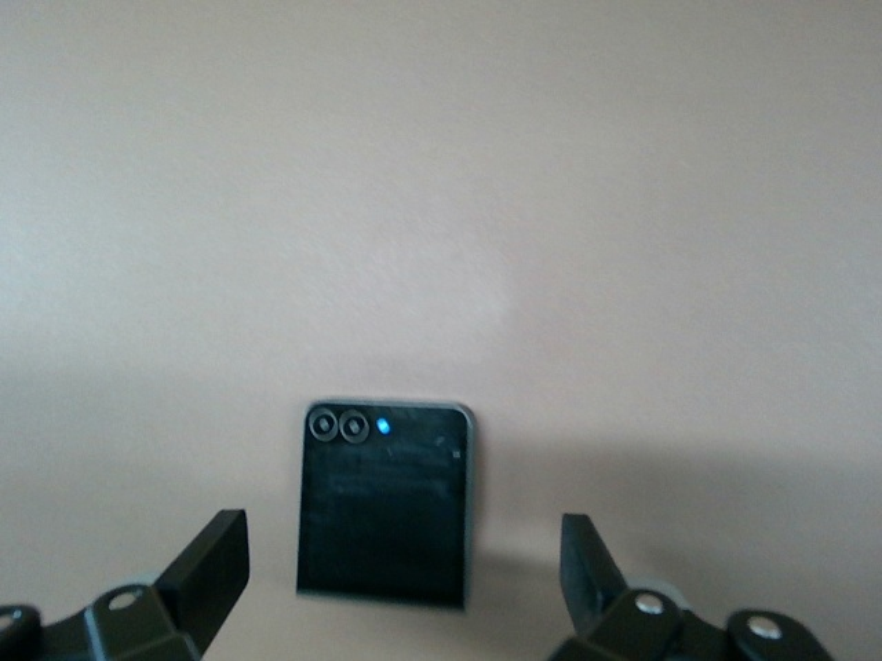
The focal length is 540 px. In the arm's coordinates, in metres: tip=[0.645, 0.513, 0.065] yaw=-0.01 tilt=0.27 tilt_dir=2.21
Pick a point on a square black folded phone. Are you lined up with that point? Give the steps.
Square black folded phone: at (383, 503)
Where the gripper would land: (439, 492)
Error right in the picture ~ -0.023 m
Error up in the picture ~ -0.004 m
Picture right, in the arm's axes = (cos(yaw), sin(yaw)) = (cos(-0.01), sin(-0.01)) = (1.000, -0.010)
Picture up, in the arm's axes = (-sin(yaw), cos(yaw)) = (0.010, 1.000)
Move = error right * picture right + error up * picture up = -0.023 * (1.000, -0.010) + (-0.004) * (0.010, 1.000) = (-0.023, -0.004) m
Goal = tip + move = (0.645, 0.513) + (-0.023, -0.004) = (0.622, 0.509) m
Distance to move = sqrt((-0.023)**2 + (-0.004)**2) = 0.023 m
Lined up (within 0.02 m)? 0.023 >= 0.02, so no
